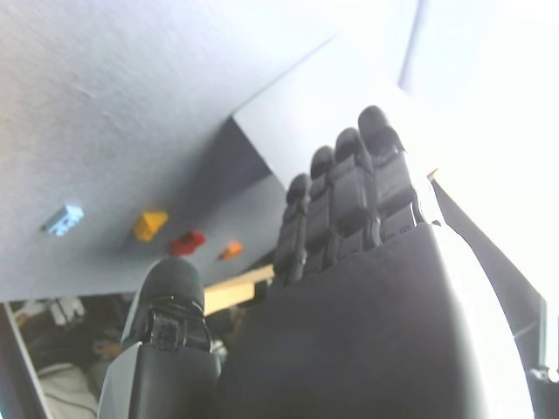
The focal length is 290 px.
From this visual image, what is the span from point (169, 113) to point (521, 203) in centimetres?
51.1

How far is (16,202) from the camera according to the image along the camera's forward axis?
0.235 metres

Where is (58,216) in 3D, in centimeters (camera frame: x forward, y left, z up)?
(27.2, 23.0, 0.6)

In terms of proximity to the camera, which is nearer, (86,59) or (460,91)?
(86,59)

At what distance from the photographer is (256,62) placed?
263 millimetres

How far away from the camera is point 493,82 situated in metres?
0.355

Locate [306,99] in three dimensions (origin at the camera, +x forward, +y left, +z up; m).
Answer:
(0.286, -0.007, 0.122)

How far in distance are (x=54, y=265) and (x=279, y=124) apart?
0.313 m

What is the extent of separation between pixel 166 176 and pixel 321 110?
185mm

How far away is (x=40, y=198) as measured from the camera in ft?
0.810

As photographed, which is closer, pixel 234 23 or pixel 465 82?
pixel 234 23

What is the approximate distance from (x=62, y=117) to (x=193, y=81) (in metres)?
0.099

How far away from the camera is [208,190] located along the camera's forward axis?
400 mm

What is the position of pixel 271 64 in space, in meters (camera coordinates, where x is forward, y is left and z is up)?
(0.276, 0.027, 0.152)

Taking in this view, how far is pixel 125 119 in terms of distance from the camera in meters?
0.233

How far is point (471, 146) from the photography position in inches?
17.71

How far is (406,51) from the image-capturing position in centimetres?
40.0

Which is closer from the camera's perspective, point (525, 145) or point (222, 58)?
point (222, 58)

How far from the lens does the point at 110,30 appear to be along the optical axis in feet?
0.572

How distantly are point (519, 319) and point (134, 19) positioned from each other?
27.42 inches

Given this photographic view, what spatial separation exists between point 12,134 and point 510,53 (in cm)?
46.7
